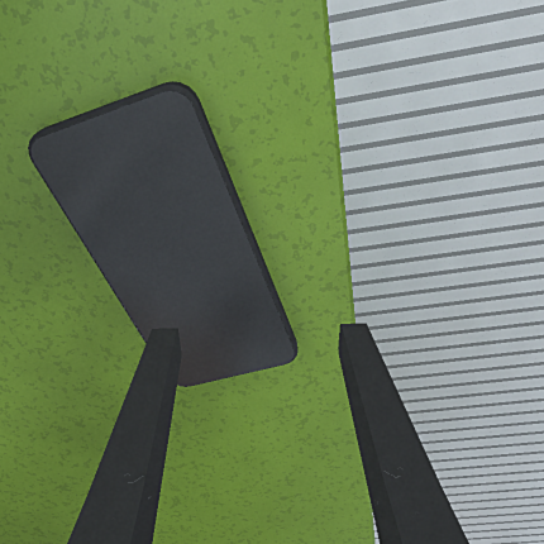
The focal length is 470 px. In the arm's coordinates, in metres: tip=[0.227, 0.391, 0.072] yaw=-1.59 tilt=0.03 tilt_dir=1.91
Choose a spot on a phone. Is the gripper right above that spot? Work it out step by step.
Phone: at (168, 229)
Going straight down, the gripper lands at: (260, 190)
Gap right in the picture ≈ -0.041 m
Gap up in the picture ≈ -0.015 m
Picture right, in the arm's axes = (cos(yaw), sin(yaw)) = (cos(-1.59), sin(-1.59)) = (-0.019, -1.000)
Picture up, in the arm's axes = (-sin(yaw), cos(yaw)) = (1.000, -0.019)
Move = gap right · picture right + gap up · picture up = -0.041 · (-0.019, -1.000) + (-0.015) · (1.000, -0.019) = (-0.014, 0.041) m
Target = tip + move = (0.227, 0.391) + (-0.014, 0.041) = (0.213, 0.432) m
Length of the move = √((-0.014)² + 0.041²) = 0.043 m
Lined up (within 0.02 m)? 0.043 ≥ 0.02, so no
